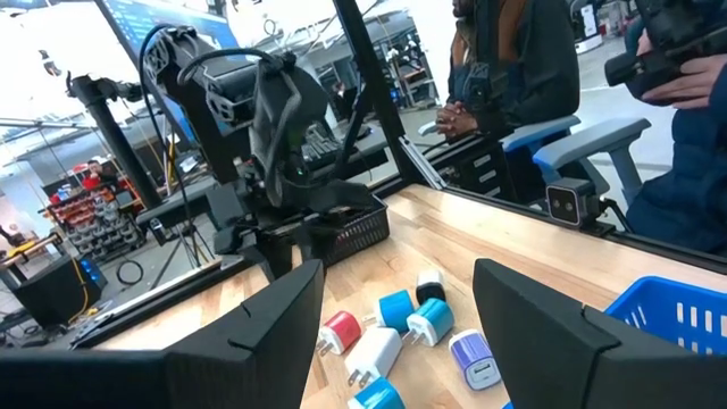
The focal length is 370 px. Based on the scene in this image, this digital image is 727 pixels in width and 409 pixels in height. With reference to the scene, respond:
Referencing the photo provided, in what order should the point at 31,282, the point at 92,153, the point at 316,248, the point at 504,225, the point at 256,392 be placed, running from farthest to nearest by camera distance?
the point at 92,153, the point at 31,282, the point at 504,225, the point at 316,248, the point at 256,392

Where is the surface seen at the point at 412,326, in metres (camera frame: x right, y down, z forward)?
(0.044, 0.112, 0.348)

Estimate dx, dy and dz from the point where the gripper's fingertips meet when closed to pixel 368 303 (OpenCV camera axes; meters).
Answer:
(-0.008, 0.097, 0.337)

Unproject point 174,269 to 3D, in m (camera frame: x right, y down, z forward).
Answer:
(-1.859, 0.596, 3.533)

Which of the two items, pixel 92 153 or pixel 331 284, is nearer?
pixel 331 284

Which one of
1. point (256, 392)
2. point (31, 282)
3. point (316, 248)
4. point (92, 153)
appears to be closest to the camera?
point (256, 392)

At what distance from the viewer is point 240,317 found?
6.8cm

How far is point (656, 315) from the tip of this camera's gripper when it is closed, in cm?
22.8

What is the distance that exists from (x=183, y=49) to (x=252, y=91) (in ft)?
0.511

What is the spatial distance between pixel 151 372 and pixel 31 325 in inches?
192.15

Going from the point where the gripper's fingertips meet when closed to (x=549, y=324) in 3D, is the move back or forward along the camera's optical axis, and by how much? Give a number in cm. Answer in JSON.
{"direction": "back", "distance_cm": 4.0}

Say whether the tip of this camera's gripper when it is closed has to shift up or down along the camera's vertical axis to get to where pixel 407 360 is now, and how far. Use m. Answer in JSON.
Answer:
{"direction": "down", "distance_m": 0.119}

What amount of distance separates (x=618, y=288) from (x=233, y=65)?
0.451 m

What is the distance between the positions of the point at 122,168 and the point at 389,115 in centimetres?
81.6

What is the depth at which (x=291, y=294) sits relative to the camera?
0.079 metres

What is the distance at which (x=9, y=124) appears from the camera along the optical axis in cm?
345.6

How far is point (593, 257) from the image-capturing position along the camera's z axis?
0.364m

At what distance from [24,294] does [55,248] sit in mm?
559

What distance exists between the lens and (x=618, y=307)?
0.228 m

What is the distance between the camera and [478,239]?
486mm

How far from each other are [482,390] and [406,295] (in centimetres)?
12.3

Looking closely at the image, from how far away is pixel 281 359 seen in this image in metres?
0.069

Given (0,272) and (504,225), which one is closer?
(504,225)

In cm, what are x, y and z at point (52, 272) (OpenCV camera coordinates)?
(-292.4, 59.6, 338.8)

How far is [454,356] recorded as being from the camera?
288mm

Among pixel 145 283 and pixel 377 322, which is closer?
pixel 377 322

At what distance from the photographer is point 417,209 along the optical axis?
659 millimetres
